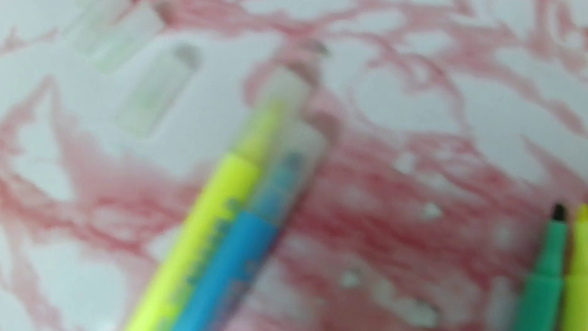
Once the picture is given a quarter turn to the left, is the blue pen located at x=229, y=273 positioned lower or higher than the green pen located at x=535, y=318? lower
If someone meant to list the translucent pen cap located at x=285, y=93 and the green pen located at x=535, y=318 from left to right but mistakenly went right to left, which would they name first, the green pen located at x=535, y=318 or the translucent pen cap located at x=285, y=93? the green pen
